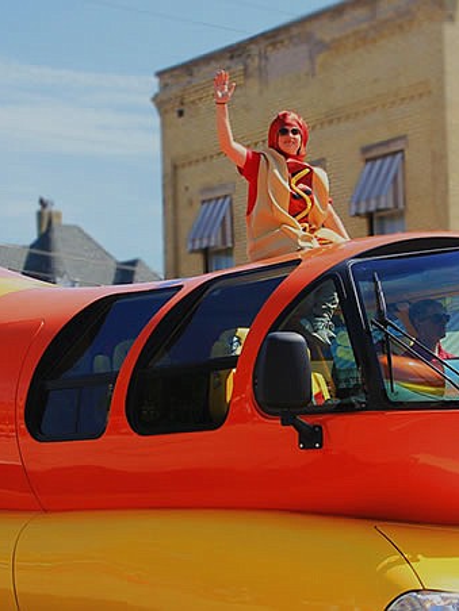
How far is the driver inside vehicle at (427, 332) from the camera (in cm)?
455.1
